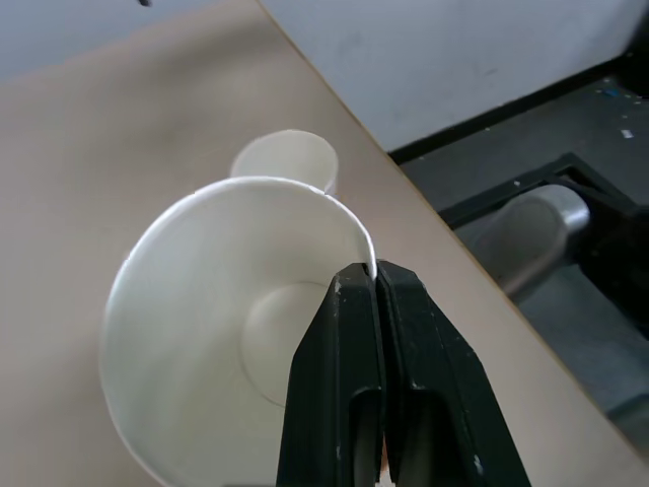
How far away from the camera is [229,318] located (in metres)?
0.15

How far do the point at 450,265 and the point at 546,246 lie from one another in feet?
0.54

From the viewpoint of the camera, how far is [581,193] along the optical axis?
1.331 feet

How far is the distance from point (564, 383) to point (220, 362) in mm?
231

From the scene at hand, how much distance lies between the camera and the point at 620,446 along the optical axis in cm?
23.7

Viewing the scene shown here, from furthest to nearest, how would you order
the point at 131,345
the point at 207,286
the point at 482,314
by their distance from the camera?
the point at 482,314
the point at 207,286
the point at 131,345

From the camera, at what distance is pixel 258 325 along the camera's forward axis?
0.513ft

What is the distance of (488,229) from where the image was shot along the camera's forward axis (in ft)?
1.50

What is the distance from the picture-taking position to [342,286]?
7.7 centimetres

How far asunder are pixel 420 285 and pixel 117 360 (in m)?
0.07

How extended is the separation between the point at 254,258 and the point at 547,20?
1096mm

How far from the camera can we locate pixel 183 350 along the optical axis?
0.12 m

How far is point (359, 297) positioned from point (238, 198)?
0.05 m

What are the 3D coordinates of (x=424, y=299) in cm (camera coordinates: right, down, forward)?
(1.8, 1.0, 7.4)

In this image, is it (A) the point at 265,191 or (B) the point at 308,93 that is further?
(B) the point at 308,93

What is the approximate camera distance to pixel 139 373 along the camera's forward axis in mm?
101

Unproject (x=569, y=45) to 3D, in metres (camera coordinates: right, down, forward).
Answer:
(0.629, -0.520, 1.016)

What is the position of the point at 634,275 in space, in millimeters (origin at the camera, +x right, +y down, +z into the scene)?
(294, 28, 376)

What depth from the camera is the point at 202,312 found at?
0.441 feet

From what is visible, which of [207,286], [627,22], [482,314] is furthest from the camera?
[627,22]

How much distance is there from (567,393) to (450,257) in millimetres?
119

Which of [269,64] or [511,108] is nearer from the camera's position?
[269,64]

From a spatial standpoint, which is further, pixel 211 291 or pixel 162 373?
pixel 211 291
